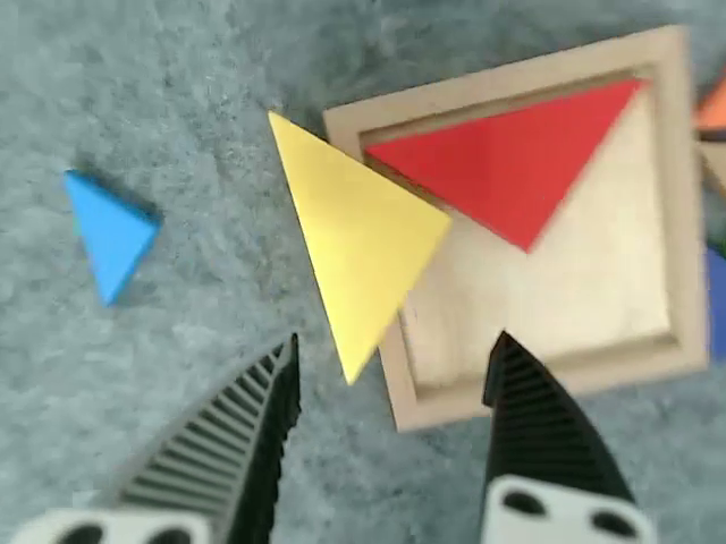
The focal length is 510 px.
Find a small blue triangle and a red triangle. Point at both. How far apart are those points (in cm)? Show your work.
Small blue triangle: at (107, 232), depth ≈ 18.0 cm
Red triangle: at (512, 164), depth ≈ 17.5 cm
Offset across the image ≈ 14.2 cm
Depth offset = 18.0 − 17.5 = 0.5 cm
Distance = √(offset across the image² + depth offset²) = √(14.2² + 0.5²) = 14.2 cm
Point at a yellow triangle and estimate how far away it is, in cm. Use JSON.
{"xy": [357, 232], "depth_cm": 16.0}
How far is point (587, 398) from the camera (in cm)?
20.0
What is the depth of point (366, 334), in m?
0.165
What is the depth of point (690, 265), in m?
0.182
